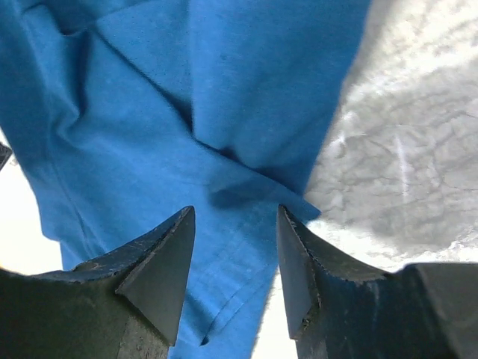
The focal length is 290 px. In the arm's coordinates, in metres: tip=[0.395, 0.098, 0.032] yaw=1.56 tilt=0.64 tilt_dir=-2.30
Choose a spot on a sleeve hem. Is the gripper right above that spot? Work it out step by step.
Sleeve hem: at (247, 225)
Going straight down, the gripper lands at: (246, 203)
Offset right in the picture ~ 0.001 m
Offset up in the picture ~ -0.015 m
Picture right, in the arm's axes = (cos(yaw), sin(yaw)) = (cos(1.56), sin(1.56)) = (0.011, 1.000)
Picture up, in the arm's axes = (-sin(yaw), cos(yaw)) = (-1.000, 0.011)
Move = offset right * picture right + offset up * picture up = 0.001 * (0.011, 1.000) + (-0.015) * (-1.000, 0.011) = (0.015, 0.001) m
Target = tip + move = (0.395, 0.098) + (0.015, 0.001) = (0.410, 0.099) m
Distance to move = sqrt(0.015**2 + 0.001**2) = 0.015 m
Lined up (within 0.02 m)? 0.015 < 0.02, so yes
